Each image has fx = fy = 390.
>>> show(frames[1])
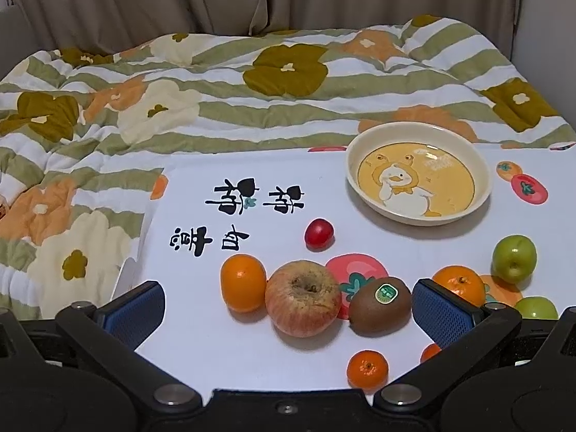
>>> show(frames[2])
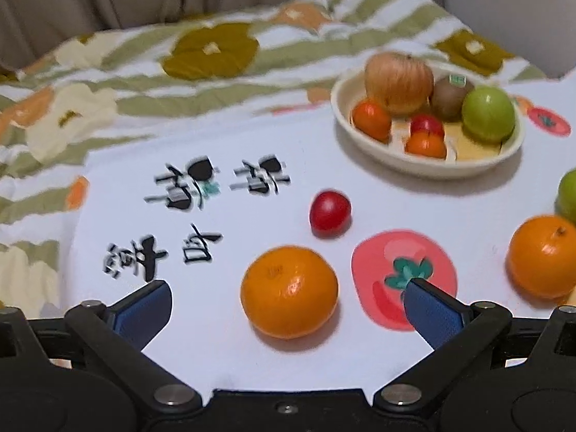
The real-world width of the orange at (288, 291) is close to 2.3 inches.
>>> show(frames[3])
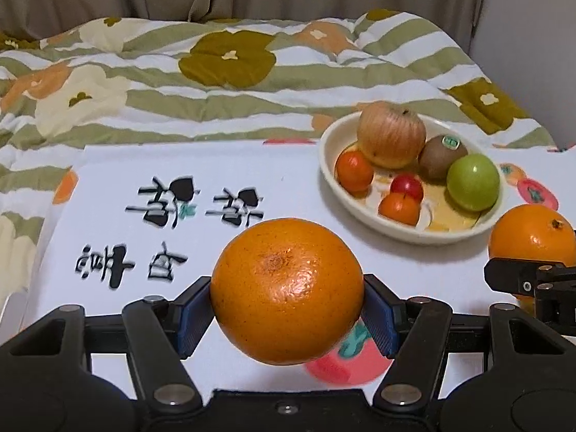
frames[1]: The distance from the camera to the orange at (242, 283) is 14.1 inches.
